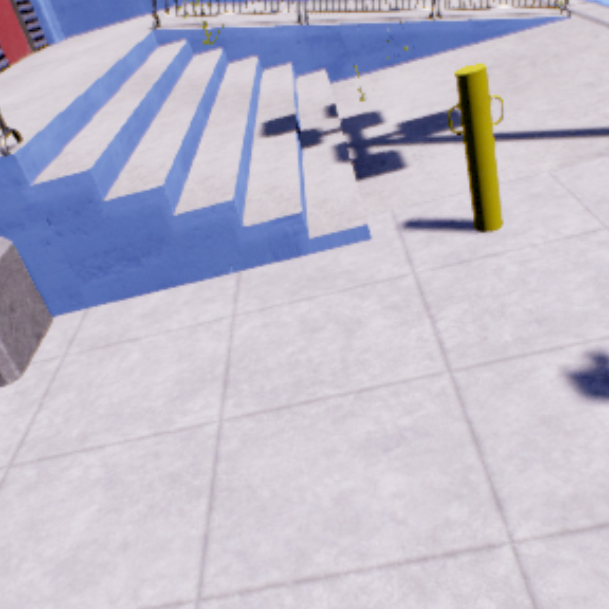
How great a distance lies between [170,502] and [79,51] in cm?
957

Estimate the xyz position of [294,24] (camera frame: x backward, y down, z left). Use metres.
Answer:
(-11.09, -4.42, 0.16)

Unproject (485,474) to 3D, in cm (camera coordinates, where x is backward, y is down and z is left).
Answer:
(-314, 81, -84)

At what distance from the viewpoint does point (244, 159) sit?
6.63 m

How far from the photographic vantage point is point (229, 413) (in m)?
4.05

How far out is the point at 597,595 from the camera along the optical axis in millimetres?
2490

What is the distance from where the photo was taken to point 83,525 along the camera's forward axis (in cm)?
350

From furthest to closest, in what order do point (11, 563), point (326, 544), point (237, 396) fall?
point (237, 396) > point (11, 563) > point (326, 544)

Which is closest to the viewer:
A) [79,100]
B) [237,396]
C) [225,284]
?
[237,396]

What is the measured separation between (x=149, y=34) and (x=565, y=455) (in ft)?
31.4

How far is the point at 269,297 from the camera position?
5.21m

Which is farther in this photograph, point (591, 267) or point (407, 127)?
point (407, 127)

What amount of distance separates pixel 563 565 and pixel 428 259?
9.26 ft

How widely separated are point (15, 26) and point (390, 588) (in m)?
13.0

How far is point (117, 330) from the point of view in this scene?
5367 millimetres

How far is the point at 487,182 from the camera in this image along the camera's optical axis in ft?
16.5

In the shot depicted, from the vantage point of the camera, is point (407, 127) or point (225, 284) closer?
point (225, 284)

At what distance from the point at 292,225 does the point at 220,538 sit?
2.97m

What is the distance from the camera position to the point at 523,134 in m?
7.14

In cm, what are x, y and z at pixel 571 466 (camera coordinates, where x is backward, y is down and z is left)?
(-305, 75, -121)

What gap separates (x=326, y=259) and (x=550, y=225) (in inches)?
67.7

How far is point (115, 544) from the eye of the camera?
3.33m

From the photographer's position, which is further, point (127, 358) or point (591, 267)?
point (127, 358)
